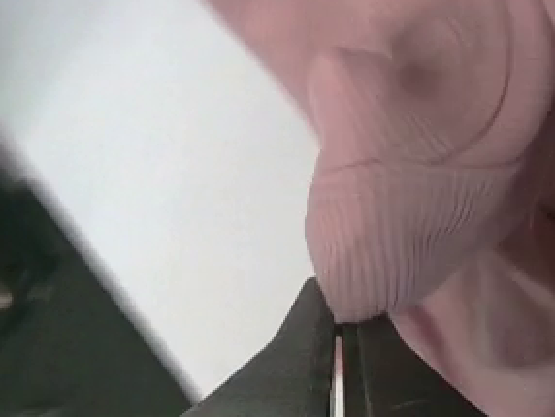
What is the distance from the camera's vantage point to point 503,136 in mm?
132

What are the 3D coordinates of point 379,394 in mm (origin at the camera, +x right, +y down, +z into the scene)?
(12, 22, 88)

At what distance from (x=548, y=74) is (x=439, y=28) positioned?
2.2 cm

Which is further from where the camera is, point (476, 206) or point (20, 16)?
point (20, 16)

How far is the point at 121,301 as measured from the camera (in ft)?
1.085

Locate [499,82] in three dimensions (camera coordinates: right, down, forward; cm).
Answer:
(4.0, -2.3, 13.4)

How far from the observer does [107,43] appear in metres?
0.352

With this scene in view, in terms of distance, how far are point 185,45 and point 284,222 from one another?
92 millimetres

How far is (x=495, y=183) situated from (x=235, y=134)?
0.599 ft

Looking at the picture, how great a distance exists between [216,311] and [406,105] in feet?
0.618

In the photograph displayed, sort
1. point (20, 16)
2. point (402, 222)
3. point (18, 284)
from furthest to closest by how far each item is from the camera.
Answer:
point (20, 16)
point (18, 284)
point (402, 222)

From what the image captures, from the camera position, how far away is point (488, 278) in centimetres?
17.8

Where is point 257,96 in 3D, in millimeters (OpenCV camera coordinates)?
(-8, -44, 301)

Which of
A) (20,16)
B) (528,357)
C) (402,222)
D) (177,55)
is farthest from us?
(20,16)

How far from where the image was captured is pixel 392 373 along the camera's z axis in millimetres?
94

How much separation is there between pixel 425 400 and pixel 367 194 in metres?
0.040

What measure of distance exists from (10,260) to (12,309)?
2.3 centimetres

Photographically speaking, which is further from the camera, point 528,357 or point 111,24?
point 111,24

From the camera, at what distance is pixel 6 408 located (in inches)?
14.28

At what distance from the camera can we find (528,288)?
181mm

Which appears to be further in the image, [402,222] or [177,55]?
[177,55]

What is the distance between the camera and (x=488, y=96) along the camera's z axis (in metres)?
0.134

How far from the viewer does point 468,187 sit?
0.128 m
